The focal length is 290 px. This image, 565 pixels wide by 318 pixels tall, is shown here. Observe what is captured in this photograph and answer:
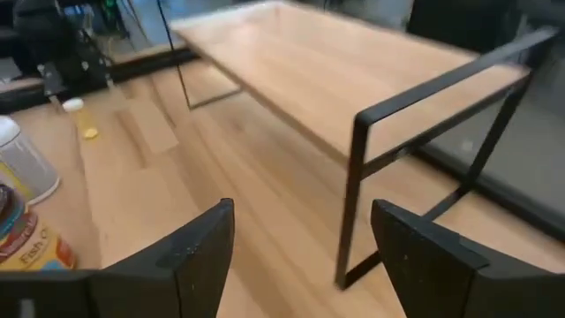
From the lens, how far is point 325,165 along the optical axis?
0.385m

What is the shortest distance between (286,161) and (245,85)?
0.513 feet

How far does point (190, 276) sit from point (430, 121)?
0.622 feet

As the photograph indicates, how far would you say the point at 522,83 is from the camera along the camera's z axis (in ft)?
0.792

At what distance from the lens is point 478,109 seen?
0.219 meters

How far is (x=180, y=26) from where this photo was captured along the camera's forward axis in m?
0.386

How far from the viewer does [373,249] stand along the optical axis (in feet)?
0.958

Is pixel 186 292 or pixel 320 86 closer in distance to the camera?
pixel 186 292

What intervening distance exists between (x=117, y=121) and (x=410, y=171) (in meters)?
0.473

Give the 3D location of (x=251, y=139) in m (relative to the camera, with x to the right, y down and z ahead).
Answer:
(-0.045, -0.032, 0.434)

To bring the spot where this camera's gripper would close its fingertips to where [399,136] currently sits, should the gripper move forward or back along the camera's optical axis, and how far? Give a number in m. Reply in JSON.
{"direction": "forward", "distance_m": 0.077}

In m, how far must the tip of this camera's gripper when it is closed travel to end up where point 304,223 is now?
0.216

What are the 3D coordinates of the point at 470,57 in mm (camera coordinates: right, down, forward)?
(177, -95, 265)

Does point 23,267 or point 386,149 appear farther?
point 23,267

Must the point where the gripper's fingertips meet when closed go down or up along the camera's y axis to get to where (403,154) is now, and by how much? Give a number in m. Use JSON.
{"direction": "up", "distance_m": 0.022}

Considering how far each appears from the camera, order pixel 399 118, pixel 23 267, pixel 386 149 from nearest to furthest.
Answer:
pixel 386 149 < pixel 399 118 < pixel 23 267

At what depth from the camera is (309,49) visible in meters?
0.300

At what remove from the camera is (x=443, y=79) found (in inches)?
6.78

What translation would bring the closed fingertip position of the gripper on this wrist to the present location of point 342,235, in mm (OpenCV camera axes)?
(36, 38, 104)

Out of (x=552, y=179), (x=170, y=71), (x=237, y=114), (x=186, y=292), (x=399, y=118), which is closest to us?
(x=186, y=292)

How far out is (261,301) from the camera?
257 millimetres

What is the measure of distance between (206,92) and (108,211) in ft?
0.949

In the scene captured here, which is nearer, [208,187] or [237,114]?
[208,187]

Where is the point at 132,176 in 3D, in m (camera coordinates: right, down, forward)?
(-0.201, 0.022, 0.387)

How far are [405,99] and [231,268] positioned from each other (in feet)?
0.726

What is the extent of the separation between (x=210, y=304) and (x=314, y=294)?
205 millimetres

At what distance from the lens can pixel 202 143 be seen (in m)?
0.432
